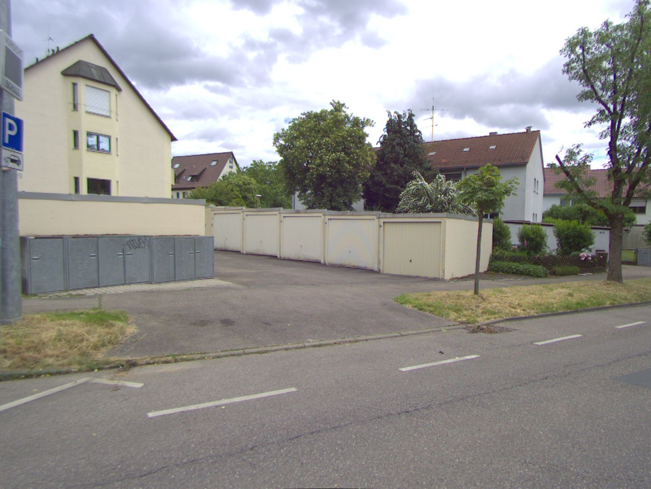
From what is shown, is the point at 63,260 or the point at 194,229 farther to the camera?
the point at 194,229

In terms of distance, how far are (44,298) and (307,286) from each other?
615 cm

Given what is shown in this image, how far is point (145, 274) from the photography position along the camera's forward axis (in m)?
10.9

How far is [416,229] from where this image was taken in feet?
52.5

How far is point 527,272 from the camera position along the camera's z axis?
17992mm

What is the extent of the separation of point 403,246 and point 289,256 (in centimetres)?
651

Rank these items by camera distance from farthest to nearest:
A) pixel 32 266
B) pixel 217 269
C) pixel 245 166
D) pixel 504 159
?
pixel 245 166
pixel 504 159
pixel 217 269
pixel 32 266

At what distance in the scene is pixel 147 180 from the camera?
28910 millimetres

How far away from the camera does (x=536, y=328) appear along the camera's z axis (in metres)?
7.86

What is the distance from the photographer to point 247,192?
155 ft

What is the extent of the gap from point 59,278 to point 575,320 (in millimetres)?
11727

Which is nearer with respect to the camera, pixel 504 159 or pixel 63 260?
pixel 63 260

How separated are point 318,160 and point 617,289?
1688 centimetres

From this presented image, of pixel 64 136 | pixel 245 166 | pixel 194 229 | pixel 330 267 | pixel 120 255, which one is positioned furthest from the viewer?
pixel 245 166

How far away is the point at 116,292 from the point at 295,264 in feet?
29.1

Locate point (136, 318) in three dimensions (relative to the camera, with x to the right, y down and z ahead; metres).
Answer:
(-3.40, 1.29, 7.26)

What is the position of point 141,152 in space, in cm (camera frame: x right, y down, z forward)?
(-1294, -620, 2846)

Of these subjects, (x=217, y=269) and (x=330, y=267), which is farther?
(x=330, y=267)

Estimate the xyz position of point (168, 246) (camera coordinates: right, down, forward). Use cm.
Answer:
(-446, 7, 1146)

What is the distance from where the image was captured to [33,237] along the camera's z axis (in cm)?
892

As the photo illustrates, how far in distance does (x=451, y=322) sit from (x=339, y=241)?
34.1 ft

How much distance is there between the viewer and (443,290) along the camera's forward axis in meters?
10.8

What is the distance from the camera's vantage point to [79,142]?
24.6 meters
